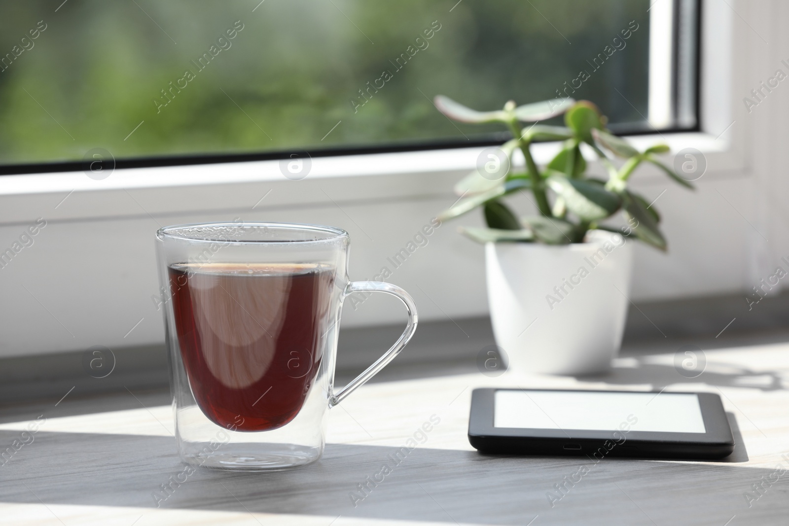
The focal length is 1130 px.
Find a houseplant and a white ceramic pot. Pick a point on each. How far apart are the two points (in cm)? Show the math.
Houseplant: pixel (560, 240), depth ≈ 58.5 cm
White ceramic pot: pixel (559, 303), depth ≈ 58.9 cm
Offset across the image ≈ 3.3 cm
Depth offset = 58.9 - 58.5 = 0.4 cm
Straight-line distance = √(offset across the image² + depth offset²) = √(3.3² + 0.4²) = 3.3 cm
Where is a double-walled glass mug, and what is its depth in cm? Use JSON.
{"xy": [258, 338], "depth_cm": 45.3}
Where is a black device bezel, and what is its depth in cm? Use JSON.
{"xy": [599, 438], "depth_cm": 47.3}
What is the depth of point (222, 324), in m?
0.452
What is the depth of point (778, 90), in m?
0.736
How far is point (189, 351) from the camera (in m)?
0.458
